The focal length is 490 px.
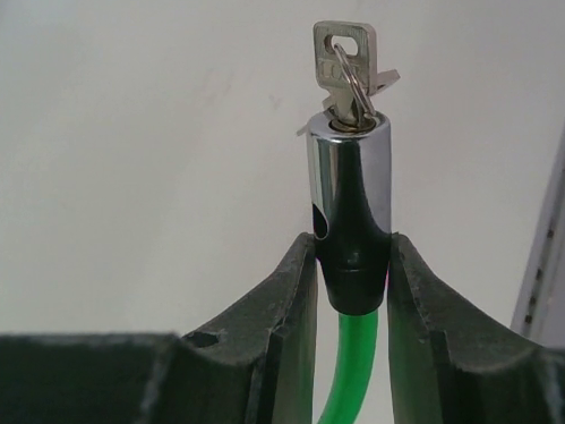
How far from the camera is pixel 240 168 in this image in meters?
0.38

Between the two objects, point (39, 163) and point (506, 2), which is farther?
point (506, 2)

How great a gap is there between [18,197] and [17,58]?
0.10 m

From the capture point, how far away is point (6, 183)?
35.7 centimetres

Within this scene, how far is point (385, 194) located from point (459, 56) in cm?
34.6

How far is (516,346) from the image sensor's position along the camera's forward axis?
2.64 inches

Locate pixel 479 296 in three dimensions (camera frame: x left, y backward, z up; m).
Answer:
(-0.163, -0.386, -0.070)

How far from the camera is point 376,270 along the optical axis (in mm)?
138

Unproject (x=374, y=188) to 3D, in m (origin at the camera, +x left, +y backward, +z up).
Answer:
(-0.024, -0.124, 0.006)

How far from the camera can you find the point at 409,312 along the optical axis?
3.61 inches

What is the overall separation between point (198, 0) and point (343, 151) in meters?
0.33

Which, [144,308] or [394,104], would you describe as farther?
[394,104]

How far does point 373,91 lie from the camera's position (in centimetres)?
11.5

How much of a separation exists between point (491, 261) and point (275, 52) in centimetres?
24.9

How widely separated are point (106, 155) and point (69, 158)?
0.078ft

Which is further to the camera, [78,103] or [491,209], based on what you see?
[491,209]

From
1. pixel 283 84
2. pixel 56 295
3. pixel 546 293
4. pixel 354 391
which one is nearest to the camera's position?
pixel 354 391

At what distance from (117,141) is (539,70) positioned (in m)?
0.37

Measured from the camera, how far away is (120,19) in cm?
38.4

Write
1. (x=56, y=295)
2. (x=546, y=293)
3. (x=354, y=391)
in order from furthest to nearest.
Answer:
(x=546, y=293) > (x=56, y=295) > (x=354, y=391)

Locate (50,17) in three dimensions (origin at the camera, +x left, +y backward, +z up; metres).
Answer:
(0.167, -0.378, 0.142)

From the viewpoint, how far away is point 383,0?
1.364 ft

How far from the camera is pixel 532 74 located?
0.43m
